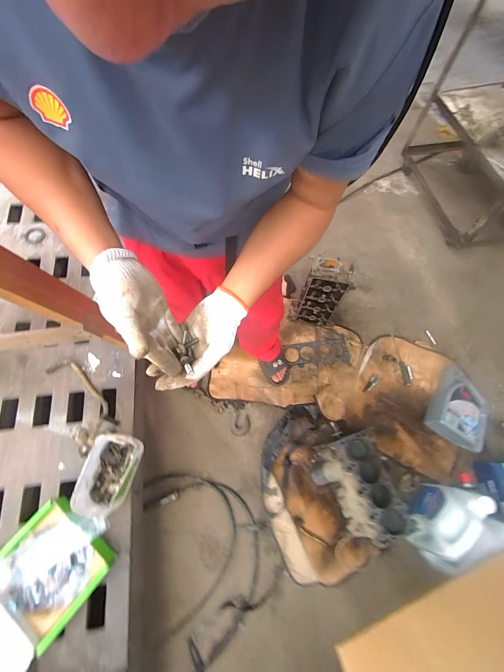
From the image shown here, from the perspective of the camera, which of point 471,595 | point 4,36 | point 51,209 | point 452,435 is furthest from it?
point 452,435

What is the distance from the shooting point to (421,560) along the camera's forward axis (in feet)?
3.254

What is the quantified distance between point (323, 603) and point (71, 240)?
1.288 m

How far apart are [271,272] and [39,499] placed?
1.004 metres

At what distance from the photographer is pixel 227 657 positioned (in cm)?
87.2

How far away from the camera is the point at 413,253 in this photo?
156.2 cm

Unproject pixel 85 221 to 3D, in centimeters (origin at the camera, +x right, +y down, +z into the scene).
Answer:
(-21.7, -14.9, 35.4)

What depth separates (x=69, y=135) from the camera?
23.2 cm

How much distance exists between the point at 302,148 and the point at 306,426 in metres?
1.080

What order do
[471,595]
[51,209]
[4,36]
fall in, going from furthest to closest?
[471,595], [51,209], [4,36]

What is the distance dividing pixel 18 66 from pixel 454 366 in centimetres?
155.1

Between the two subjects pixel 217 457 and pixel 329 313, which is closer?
pixel 217 457

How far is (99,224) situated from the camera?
36.3 cm

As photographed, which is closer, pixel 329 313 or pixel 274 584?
pixel 274 584

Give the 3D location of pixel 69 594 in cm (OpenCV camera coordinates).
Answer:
(-49.5, 70.0, 73.7)

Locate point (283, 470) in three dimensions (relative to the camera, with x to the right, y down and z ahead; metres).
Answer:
(0.125, 0.538, 1.085)

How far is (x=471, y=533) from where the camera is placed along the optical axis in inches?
30.72

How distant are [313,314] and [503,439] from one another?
0.910 metres

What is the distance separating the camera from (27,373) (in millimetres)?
958

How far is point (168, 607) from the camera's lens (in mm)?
892

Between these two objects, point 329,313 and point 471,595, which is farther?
point 329,313

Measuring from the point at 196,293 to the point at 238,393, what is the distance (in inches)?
22.84

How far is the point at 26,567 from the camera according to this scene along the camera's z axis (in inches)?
29.59
